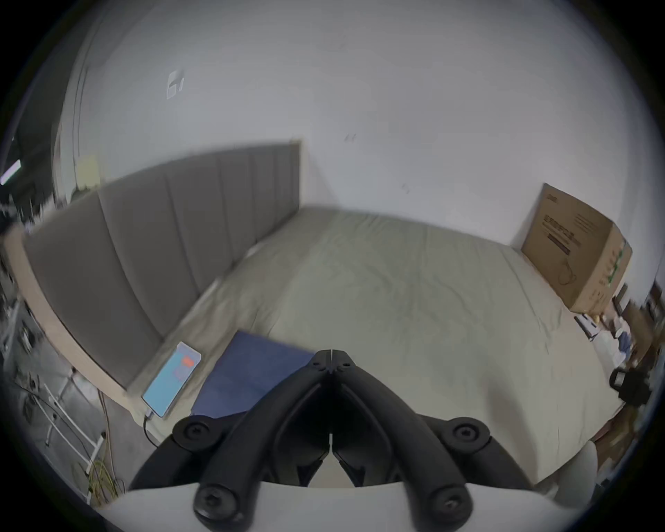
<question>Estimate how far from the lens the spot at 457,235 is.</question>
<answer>933 mm.</answer>
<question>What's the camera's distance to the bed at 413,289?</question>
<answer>547 mm.</answer>
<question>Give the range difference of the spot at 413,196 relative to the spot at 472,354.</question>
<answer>614 mm.</answer>
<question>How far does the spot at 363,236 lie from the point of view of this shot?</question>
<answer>814 mm.</answer>
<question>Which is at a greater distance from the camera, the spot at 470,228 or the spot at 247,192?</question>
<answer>The spot at 470,228.</answer>
